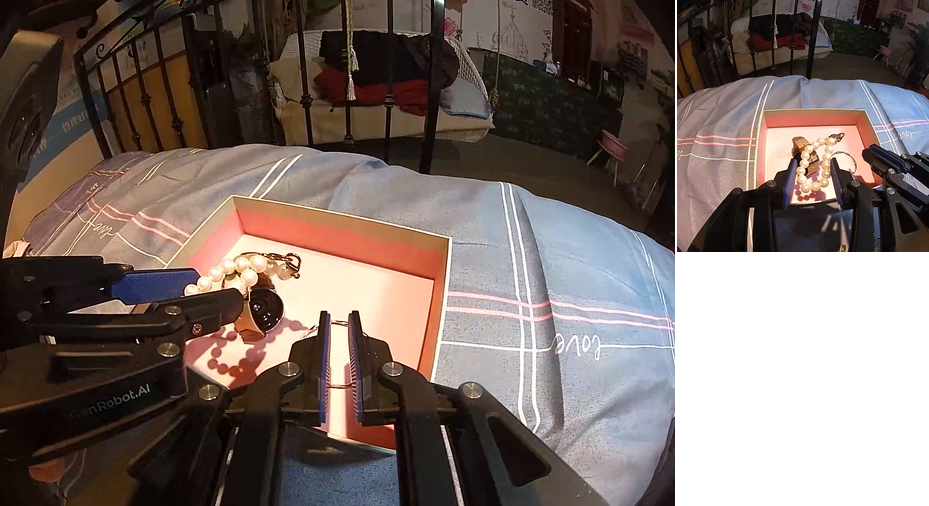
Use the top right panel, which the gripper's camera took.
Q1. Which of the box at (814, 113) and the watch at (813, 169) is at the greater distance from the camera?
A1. box

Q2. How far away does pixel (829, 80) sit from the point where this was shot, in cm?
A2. 36.4

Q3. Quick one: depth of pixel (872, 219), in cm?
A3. 3.9

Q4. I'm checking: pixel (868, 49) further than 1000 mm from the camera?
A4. Yes

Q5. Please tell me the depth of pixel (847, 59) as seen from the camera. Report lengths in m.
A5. 1.839

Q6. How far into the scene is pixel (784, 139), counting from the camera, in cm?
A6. 22.0

